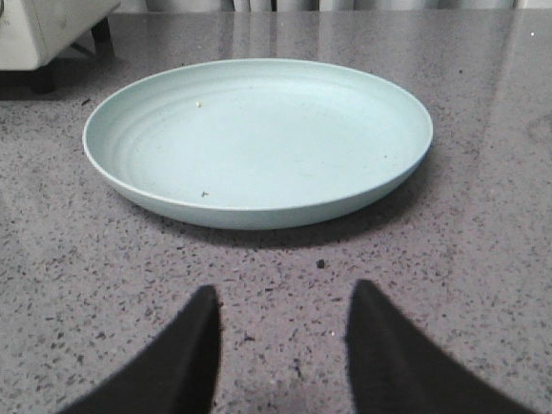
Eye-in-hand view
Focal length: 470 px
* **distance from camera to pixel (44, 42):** 34.3 centimeters.
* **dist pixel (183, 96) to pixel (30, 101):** 12.2 centimeters.
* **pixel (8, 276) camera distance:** 20.9 centimeters.
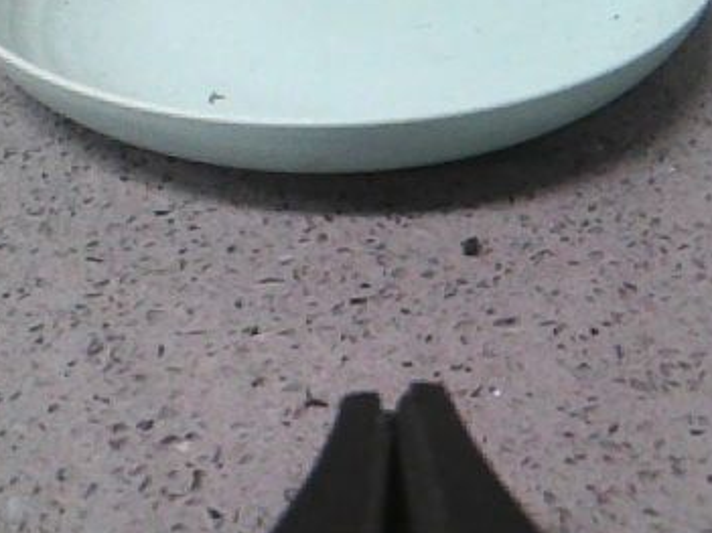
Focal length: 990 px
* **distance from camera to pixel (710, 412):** 17.0 centimeters.
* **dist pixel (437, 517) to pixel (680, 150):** 16.3 centimeters.
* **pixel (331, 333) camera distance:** 18.6 centimeters.
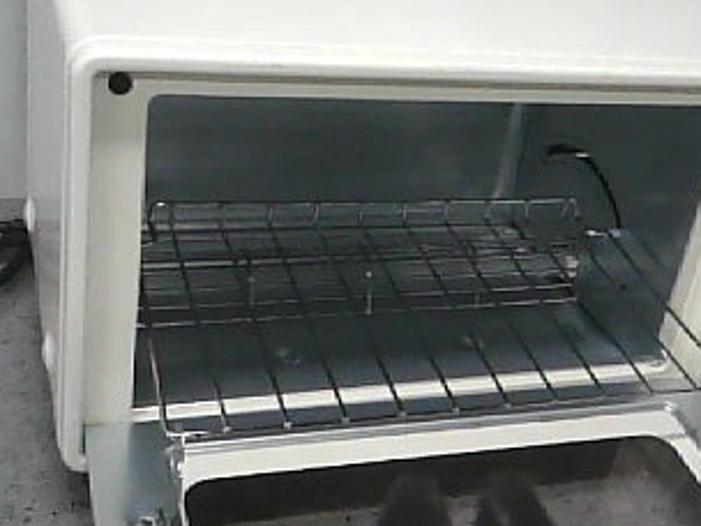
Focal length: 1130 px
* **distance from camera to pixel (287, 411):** 48.9 centimeters.
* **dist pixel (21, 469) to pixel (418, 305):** 20.1 centimeters.
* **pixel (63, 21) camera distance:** 41.3 centimeters.
